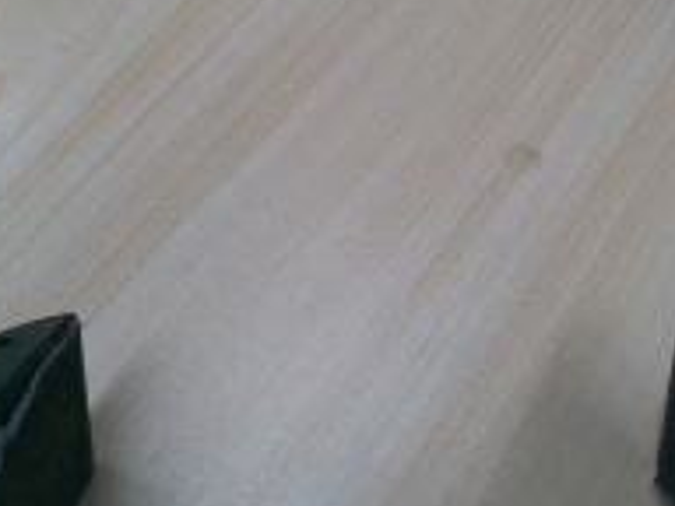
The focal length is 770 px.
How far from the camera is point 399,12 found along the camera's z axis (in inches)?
6.17

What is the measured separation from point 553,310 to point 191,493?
0.062 meters

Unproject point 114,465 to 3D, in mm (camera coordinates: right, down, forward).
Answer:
(-32, 30, 105)

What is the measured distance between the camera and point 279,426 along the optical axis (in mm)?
109

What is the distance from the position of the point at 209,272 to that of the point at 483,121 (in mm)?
58

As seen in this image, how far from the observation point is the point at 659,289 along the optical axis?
0.124m

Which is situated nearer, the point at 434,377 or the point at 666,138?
the point at 434,377

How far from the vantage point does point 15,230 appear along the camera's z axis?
0.412 feet

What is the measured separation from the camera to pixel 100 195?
0.428 ft

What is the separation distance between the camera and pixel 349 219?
12.9 cm

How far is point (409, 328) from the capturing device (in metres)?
0.119

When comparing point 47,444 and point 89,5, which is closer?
point 47,444

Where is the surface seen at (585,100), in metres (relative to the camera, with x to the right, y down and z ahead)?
(0.046, -0.028, 0.146)

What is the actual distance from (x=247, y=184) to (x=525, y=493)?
0.067 m

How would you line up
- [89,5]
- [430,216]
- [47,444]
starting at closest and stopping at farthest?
[47,444]
[430,216]
[89,5]

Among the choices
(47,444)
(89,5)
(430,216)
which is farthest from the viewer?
(89,5)

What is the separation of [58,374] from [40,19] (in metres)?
0.098

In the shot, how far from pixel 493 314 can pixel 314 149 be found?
4.3cm

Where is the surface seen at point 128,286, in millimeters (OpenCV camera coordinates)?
(-34, 5, 121)

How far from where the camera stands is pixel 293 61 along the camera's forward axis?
0.488 ft

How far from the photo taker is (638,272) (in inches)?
4.96

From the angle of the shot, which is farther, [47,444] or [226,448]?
[226,448]

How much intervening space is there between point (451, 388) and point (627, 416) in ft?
0.085
